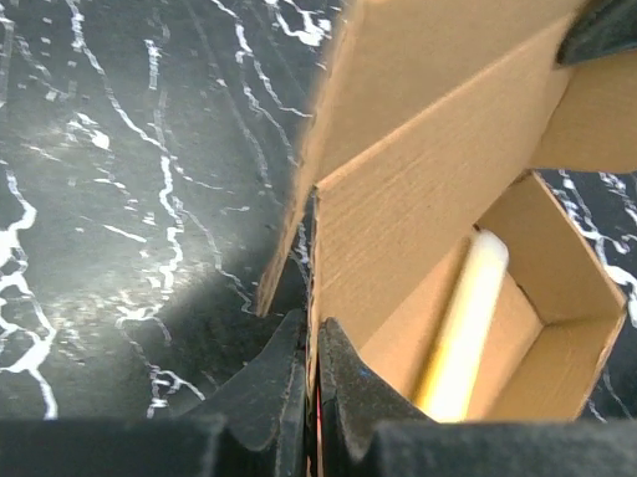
Quick one: depth of the surface at (556, 27)?
Answer: 184mm
Which is nearer in depth, the surface at (260, 345) or the surface at (446, 147)?
Answer: The surface at (446, 147)
I wonder if the surface at (399, 67) is further away from the camera than the surface at (13, 35).
Answer: Nope
Tell me how far it is between the surface at (76, 224) and the surface at (260, 345).
Answer: 97mm
What is the distance between the camera and the surface at (76, 224)?
Answer: 231mm
Looking at this photo, what's the depth of the surface at (8, 16)?
Answer: 245mm
Tell me how far it is between the surface at (556, 27) and the surface at (8, 16).
Answer: 230mm
